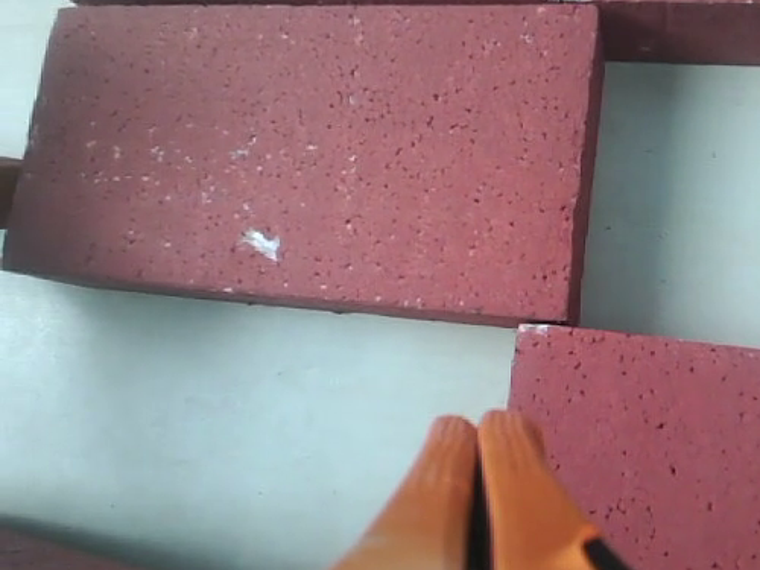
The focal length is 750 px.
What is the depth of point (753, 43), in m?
0.289
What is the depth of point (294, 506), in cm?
31.5
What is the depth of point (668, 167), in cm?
30.8
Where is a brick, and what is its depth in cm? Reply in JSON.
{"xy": [373, 158], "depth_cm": 28.6}
